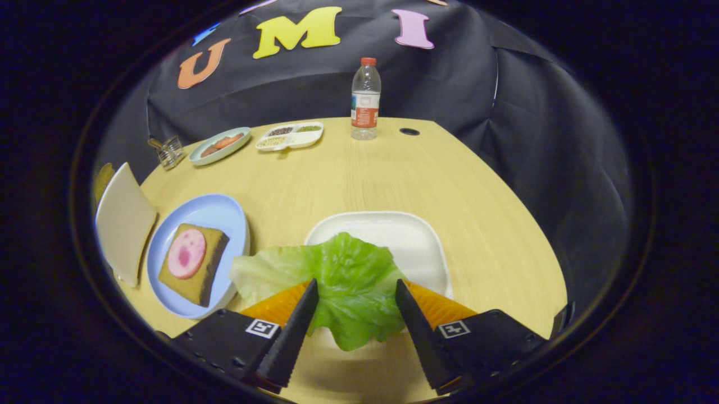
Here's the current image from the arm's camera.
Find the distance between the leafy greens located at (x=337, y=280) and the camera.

approximately 0.136 metres

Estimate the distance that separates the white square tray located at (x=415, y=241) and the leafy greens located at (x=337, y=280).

approximately 0.105 metres

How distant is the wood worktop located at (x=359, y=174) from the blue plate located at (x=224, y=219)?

approximately 0.229 metres

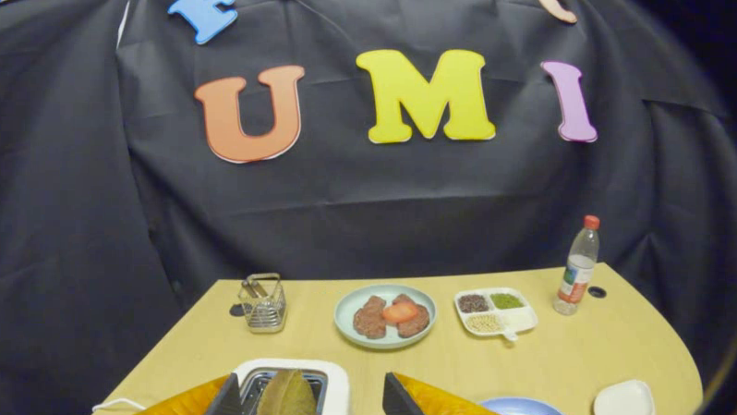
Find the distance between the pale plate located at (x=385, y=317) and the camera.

approximately 0.537 metres

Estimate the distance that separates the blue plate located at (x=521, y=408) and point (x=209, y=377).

approximately 0.497 metres

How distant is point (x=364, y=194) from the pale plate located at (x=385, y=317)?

approximately 0.388 metres

